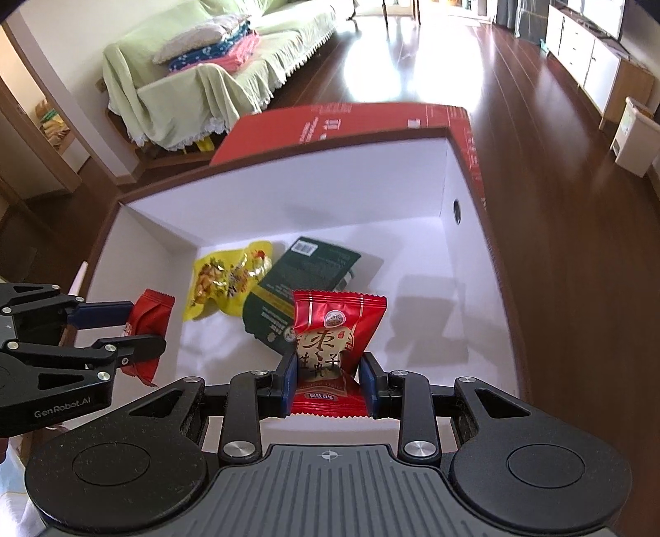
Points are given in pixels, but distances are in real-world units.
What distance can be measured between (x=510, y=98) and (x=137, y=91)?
2.08m

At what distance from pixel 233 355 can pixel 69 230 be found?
230.0 centimetres

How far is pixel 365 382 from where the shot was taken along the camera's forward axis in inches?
4.39

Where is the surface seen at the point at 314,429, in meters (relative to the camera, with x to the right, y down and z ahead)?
(-0.012, 0.115, 0.229)

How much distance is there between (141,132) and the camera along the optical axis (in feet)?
4.07

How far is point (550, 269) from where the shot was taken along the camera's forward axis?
907 millimetres

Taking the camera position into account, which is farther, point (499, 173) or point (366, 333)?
point (499, 173)

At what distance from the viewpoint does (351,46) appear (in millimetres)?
2014

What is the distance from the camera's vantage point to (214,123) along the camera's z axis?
3.969ft

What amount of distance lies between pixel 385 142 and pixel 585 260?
1160 millimetres

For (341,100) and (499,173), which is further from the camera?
(341,100)

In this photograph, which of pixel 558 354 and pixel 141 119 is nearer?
pixel 558 354

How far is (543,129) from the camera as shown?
122.9 centimetres

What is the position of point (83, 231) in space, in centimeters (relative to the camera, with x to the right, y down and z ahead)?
(-164.4, -36.5, 155.1)

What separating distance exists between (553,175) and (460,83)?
90.8 centimetres

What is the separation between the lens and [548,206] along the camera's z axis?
1.02m

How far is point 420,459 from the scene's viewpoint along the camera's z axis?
0.06 m
